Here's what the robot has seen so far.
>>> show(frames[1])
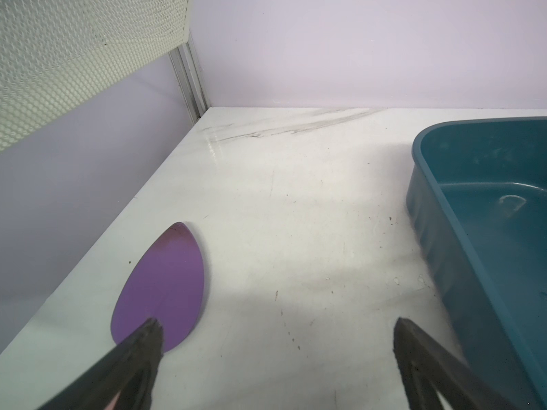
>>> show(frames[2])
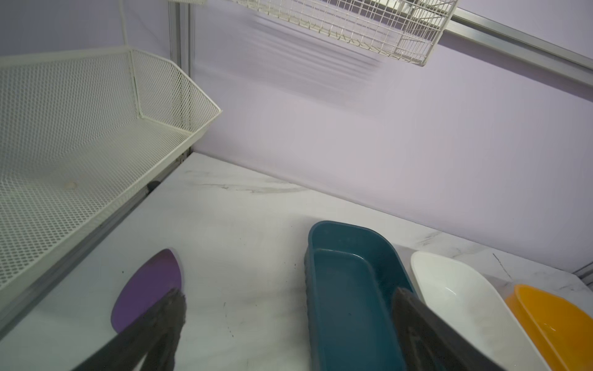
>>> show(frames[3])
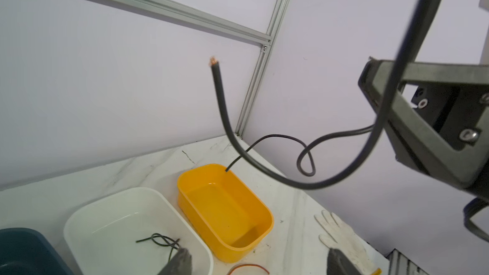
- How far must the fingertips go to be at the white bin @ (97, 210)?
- 438 mm
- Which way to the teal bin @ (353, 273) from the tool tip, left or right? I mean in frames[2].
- Right
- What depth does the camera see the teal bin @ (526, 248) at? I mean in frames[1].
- 184 mm
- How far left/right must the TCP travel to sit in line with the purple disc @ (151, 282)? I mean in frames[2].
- Left by 184 mm
